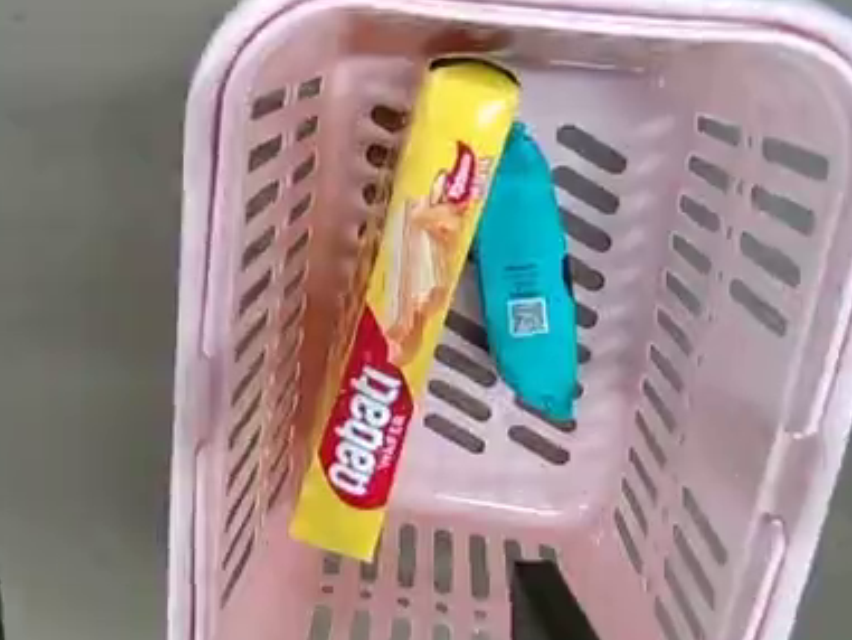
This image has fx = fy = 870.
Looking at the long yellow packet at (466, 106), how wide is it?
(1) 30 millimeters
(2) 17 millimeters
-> 1
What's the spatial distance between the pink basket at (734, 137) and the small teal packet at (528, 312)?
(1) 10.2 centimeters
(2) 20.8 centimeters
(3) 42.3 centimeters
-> 1
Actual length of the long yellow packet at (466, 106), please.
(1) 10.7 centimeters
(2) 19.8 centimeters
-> 2
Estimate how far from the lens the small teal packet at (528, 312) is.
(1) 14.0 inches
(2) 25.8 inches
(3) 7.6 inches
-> 1
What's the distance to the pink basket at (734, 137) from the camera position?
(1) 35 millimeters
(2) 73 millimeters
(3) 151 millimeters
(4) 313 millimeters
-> 4
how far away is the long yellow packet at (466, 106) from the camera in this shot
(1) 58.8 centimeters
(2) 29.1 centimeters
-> 2
